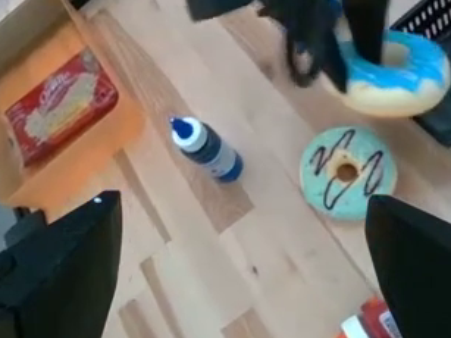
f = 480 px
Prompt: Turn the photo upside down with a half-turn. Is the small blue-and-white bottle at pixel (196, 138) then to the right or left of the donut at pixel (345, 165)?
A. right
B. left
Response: A

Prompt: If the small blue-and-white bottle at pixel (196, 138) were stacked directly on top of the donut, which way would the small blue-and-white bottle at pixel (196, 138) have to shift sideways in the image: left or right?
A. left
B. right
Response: B

